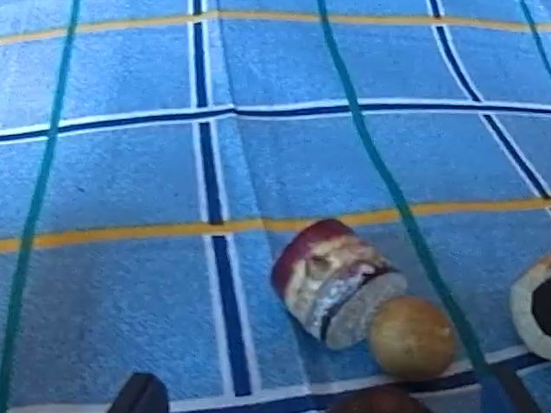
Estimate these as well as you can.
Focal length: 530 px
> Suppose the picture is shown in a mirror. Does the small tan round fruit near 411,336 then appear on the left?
yes
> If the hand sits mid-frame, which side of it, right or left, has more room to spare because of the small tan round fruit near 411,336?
left
